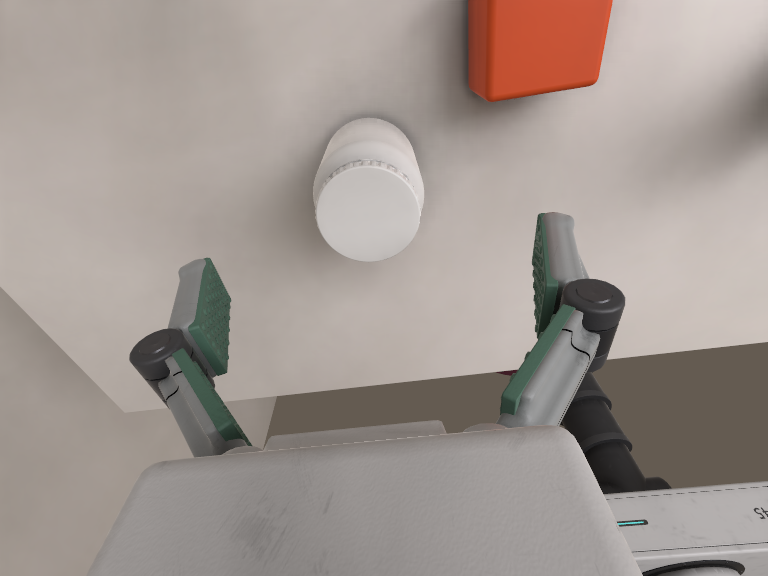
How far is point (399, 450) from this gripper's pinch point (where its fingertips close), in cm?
10.7

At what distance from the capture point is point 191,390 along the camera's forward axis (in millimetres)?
94

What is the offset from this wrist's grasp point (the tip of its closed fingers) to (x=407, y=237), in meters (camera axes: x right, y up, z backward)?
(0.018, 0.015, -0.039)

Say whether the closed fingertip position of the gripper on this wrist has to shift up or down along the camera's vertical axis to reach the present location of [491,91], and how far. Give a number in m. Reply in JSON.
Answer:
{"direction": "up", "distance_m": 0.093}

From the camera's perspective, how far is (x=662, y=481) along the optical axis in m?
0.74

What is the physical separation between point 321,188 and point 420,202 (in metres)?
0.06

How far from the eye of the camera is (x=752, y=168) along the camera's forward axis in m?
0.27

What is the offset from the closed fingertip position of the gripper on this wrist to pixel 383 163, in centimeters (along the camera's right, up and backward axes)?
(0.4, 5.0, -2.0)

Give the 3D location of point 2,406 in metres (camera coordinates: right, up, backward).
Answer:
(-0.562, -0.175, -0.523)

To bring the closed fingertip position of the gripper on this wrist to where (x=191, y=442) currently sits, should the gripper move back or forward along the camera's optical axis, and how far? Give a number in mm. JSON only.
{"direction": "back", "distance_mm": 69}

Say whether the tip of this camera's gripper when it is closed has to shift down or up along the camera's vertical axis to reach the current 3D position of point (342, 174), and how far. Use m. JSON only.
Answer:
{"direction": "up", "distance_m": 0.043}

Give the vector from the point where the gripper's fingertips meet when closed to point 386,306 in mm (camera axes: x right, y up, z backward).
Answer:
(7, -31, -184)

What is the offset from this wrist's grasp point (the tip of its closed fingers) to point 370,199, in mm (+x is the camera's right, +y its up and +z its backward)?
(-2, 33, -25)

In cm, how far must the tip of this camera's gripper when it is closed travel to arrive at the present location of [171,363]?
8.6

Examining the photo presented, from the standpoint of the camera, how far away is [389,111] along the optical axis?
240mm

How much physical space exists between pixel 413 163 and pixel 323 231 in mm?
63

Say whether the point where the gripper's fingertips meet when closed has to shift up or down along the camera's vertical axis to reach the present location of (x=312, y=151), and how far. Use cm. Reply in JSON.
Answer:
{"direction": "up", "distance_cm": 8.5}

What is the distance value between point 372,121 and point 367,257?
0.09 m

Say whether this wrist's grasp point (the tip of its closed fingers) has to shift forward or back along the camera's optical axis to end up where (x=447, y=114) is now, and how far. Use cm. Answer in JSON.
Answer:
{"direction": "forward", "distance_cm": 8.4}

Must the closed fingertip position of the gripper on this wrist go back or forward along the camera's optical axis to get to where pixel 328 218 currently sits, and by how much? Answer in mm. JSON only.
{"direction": "forward", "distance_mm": 31}
